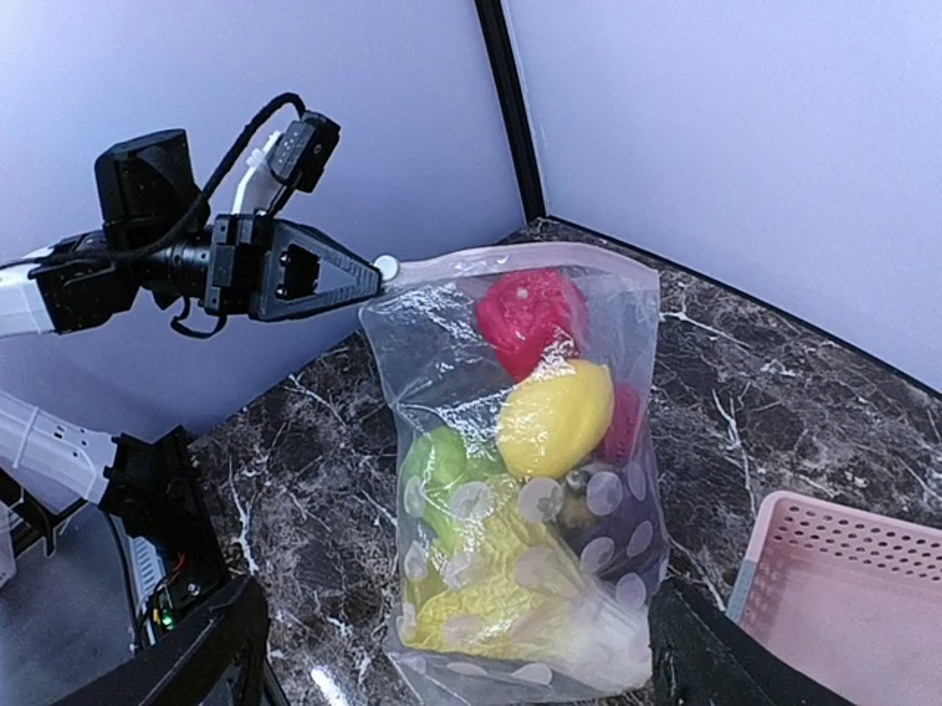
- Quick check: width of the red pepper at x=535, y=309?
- 6.5 centimetres
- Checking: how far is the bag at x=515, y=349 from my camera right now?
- 29.4 centimetres
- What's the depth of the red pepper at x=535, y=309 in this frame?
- 29.2 centimetres
